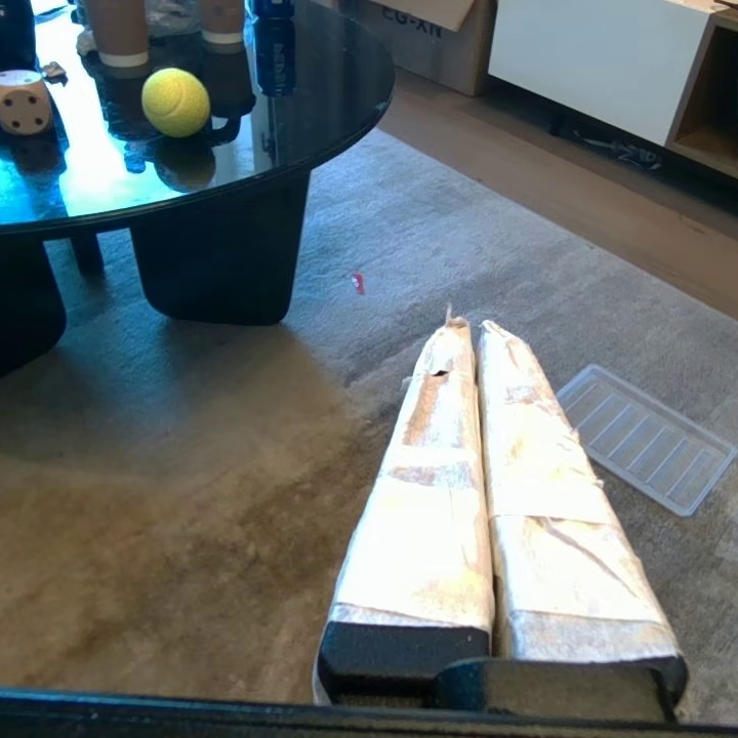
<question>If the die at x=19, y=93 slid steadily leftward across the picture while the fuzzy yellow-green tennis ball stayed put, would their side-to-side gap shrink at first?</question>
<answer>No.</answer>
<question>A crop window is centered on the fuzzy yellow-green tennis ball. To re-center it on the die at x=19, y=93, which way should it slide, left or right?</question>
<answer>Left.</answer>
